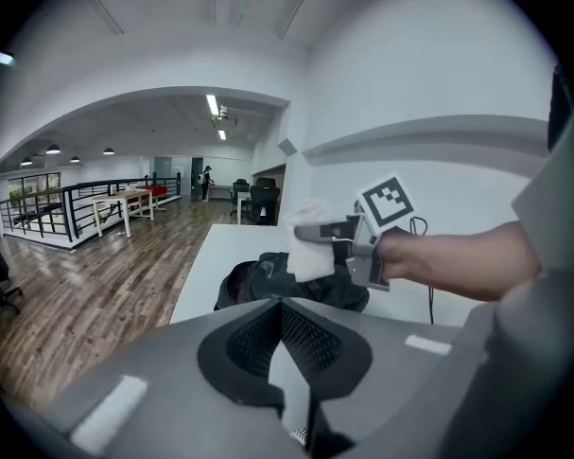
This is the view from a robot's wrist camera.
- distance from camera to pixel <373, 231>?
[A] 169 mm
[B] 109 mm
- [A] 169 mm
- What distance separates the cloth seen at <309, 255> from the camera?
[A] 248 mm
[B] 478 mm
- [A] 248 mm
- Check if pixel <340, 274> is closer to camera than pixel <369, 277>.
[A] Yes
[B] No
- [B] No
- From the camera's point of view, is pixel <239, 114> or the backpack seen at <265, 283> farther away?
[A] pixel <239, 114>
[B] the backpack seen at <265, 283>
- [A] pixel <239, 114>
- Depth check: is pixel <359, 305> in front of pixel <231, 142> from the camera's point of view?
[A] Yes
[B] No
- [A] Yes
